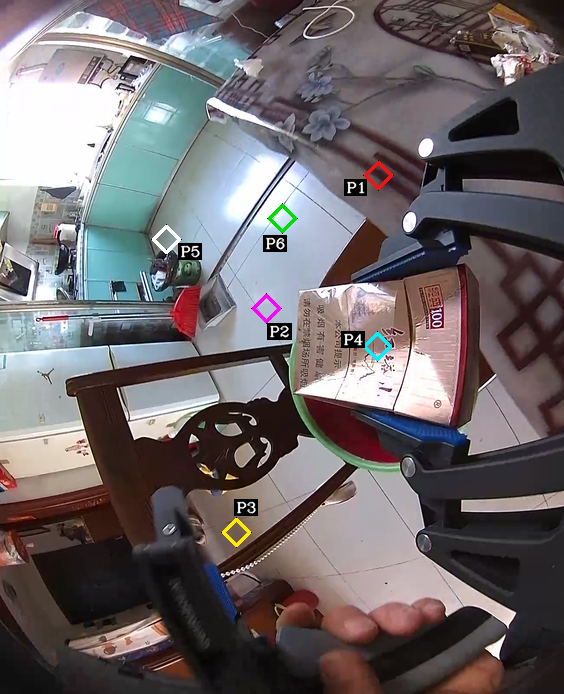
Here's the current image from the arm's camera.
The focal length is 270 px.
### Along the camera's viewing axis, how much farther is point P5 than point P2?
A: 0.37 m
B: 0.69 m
B

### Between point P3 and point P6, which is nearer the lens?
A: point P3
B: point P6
B

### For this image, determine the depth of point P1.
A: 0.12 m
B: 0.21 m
B

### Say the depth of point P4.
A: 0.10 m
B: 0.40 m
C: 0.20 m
A

